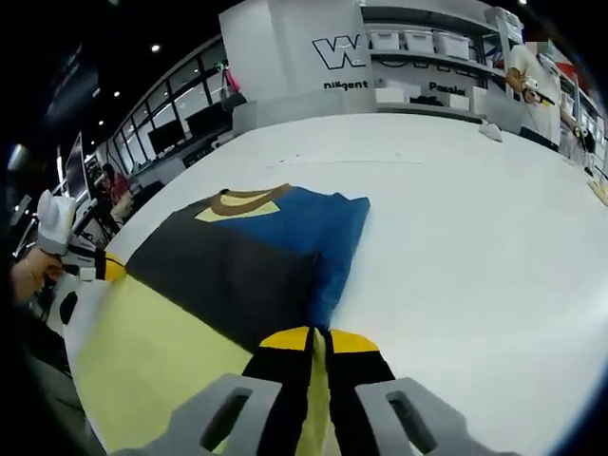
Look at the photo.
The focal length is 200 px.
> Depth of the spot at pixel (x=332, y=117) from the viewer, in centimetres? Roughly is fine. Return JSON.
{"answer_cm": 76}
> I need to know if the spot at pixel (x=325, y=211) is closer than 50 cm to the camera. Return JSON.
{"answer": true}
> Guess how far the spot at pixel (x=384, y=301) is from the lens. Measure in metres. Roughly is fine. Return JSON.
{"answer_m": 0.13}
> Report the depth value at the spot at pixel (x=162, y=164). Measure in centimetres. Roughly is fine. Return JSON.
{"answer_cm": 167}
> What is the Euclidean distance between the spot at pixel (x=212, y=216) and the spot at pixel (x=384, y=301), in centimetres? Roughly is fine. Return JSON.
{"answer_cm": 25}
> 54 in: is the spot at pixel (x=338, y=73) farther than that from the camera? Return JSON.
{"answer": true}
